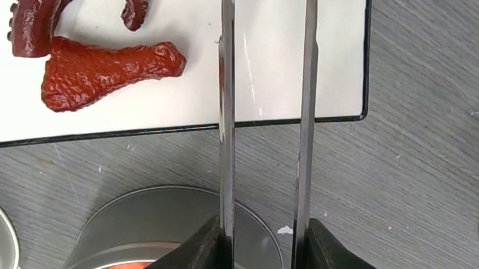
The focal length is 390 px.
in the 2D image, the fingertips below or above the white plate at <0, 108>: Below
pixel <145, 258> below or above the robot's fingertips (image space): Below
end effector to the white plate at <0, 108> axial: 0.058 m
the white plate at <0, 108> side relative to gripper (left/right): Left
